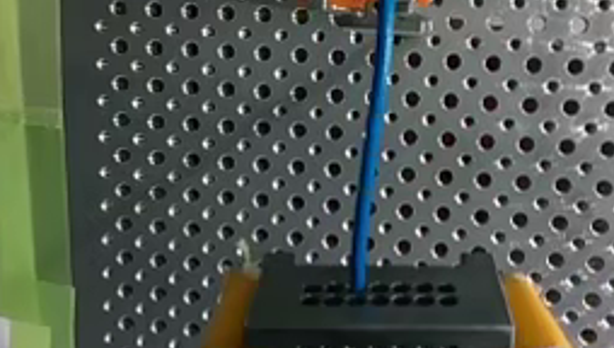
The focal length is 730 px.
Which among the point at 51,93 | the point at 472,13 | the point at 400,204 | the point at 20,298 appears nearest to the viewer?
the point at 472,13

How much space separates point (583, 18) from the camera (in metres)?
0.348

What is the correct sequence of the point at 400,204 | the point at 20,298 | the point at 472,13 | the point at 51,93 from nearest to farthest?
the point at 472,13, the point at 400,204, the point at 51,93, the point at 20,298

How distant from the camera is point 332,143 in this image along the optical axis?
0.388 m

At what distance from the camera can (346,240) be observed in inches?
15.57

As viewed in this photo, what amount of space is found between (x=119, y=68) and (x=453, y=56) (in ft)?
0.594

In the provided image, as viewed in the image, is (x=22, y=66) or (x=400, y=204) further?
(x=22, y=66)

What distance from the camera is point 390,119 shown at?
38.3cm

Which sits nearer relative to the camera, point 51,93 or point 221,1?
point 221,1

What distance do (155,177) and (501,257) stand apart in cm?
19.5

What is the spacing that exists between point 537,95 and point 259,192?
0.156 metres

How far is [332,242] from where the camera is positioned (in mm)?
404

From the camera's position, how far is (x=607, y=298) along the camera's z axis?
1.205ft

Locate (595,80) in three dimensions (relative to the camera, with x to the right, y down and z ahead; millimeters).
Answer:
(143, -46, 351)

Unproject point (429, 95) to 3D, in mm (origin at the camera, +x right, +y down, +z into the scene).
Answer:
(63, -41, 372)

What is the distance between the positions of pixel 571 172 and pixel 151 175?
22.8 centimetres

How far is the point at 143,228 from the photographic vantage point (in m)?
0.423

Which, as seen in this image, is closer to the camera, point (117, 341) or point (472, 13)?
point (472, 13)

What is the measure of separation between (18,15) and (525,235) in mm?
300

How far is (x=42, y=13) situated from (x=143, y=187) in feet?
0.356

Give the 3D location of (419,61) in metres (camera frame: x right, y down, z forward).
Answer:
(0.059, -0.059, 0.378)

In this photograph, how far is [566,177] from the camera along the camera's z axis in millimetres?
362

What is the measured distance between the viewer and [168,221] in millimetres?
418
